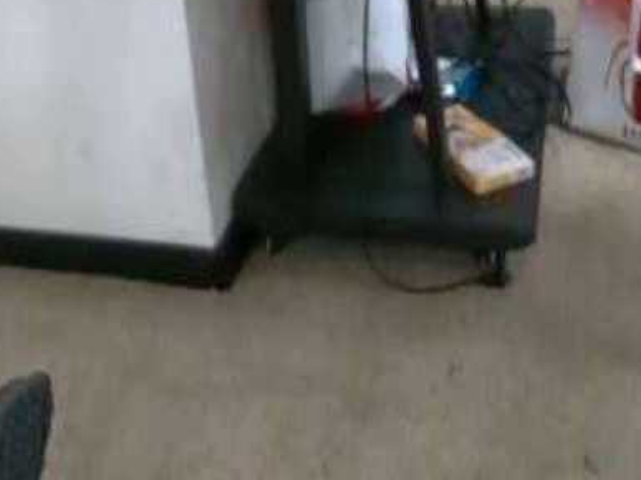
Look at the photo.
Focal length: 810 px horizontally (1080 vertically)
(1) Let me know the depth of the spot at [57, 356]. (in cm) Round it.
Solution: 101
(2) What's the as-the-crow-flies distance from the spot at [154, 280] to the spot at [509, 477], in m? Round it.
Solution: 0.53
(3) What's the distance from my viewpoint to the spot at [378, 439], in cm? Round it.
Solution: 86
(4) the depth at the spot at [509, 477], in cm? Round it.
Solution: 81
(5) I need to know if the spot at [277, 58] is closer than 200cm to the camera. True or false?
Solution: true
